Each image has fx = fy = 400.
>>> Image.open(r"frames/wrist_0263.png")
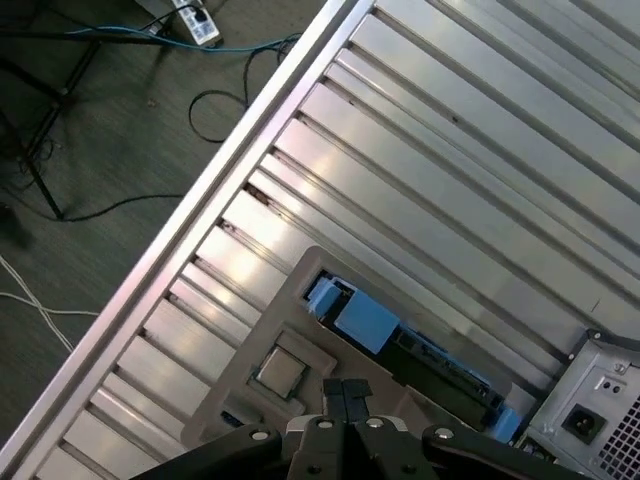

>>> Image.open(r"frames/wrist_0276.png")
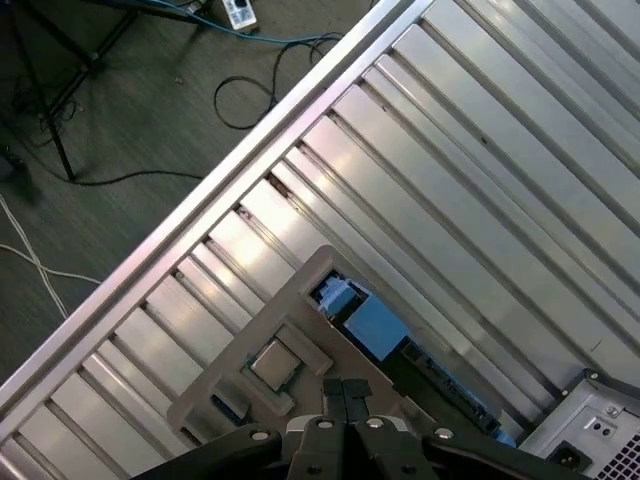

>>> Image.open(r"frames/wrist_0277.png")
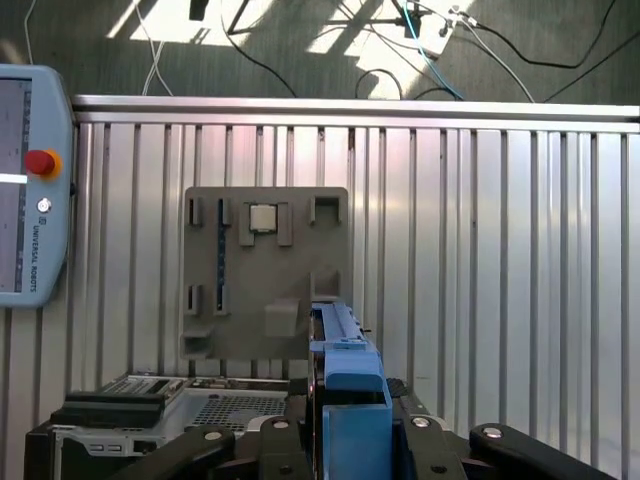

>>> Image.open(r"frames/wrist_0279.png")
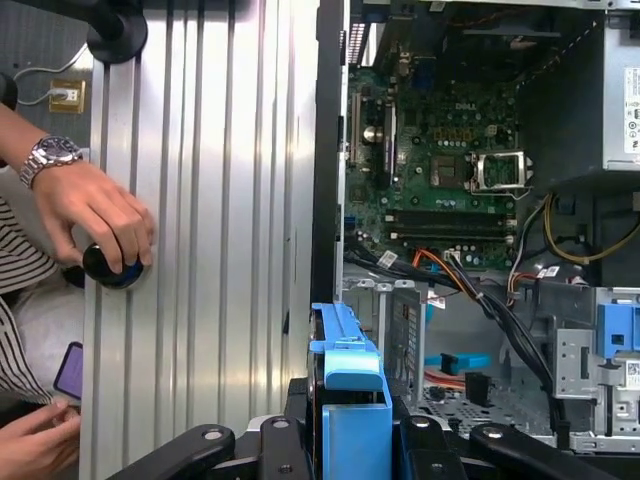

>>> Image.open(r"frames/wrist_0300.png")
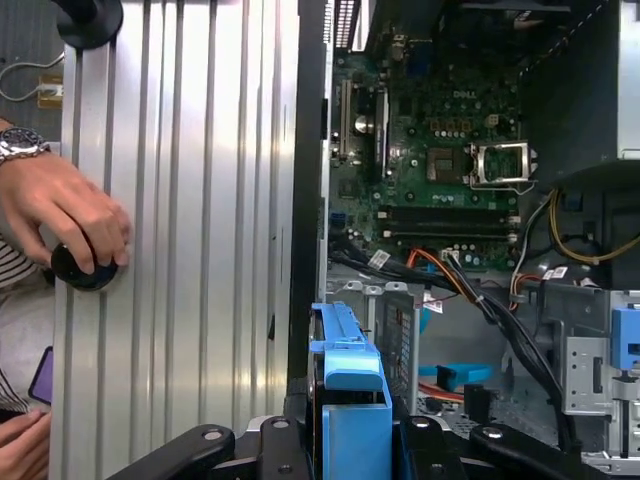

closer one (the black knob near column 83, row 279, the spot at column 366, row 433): the spot at column 366, row 433
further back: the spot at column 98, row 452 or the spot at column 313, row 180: the spot at column 98, row 452
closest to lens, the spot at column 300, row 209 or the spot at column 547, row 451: the spot at column 547, row 451
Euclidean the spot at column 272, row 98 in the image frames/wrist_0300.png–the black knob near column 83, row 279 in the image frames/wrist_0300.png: 29.6 cm
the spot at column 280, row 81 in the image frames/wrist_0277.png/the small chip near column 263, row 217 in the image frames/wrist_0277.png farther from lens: the spot at column 280, row 81 in the image frames/wrist_0277.png
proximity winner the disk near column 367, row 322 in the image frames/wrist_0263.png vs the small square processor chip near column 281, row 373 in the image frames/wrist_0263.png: the disk
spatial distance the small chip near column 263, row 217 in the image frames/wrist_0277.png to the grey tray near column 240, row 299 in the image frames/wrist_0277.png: 10.7 cm
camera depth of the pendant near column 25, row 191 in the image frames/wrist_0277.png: 48.0 cm
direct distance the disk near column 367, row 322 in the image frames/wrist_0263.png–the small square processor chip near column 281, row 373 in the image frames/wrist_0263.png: 16.5 cm
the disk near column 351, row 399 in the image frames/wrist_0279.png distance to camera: 12.1 cm
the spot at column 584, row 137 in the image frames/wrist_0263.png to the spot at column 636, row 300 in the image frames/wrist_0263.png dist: 15.6 cm
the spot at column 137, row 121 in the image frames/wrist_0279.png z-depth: 51.5 cm
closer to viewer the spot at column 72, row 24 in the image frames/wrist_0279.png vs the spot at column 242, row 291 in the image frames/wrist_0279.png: the spot at column 242, row 291 in the image frames/wrist_0279.png
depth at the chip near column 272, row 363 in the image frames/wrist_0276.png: 33.4 cm
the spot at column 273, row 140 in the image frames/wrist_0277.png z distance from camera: 51.8 cm
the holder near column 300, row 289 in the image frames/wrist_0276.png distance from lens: 34.1 cm
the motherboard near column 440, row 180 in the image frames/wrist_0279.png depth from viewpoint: 48.6 cm
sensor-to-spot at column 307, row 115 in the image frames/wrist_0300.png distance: 29.6 cm
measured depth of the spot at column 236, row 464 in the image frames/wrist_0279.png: 10.0 cm
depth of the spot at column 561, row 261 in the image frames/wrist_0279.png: 45.8 cm
